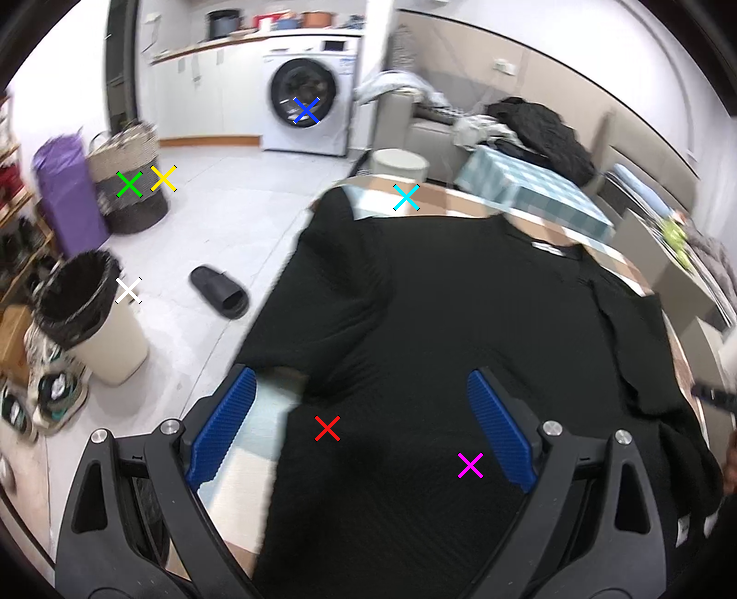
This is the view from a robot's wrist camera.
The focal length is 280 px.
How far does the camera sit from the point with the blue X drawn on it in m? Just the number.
1.805

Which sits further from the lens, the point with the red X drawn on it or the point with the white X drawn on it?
point with the white X drawn on it

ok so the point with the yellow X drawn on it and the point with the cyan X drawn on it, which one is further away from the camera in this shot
point with the yellow X drawn on it

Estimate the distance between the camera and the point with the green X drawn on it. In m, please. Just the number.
1.006

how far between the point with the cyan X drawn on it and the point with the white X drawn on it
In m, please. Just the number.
1.083

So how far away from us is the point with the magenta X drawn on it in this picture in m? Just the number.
0.178

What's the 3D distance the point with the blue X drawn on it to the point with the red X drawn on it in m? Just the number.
2.208

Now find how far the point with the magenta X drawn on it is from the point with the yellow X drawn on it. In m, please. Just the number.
2.424

